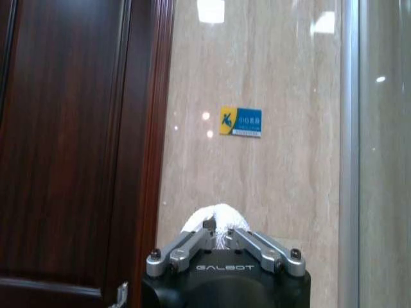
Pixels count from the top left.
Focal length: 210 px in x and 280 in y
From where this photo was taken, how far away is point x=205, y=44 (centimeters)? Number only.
61.5

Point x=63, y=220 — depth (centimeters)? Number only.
68.3

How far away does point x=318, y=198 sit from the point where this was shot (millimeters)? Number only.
567

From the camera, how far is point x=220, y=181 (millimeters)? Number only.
579

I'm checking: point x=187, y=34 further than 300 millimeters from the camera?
yes

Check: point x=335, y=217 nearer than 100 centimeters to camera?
yes

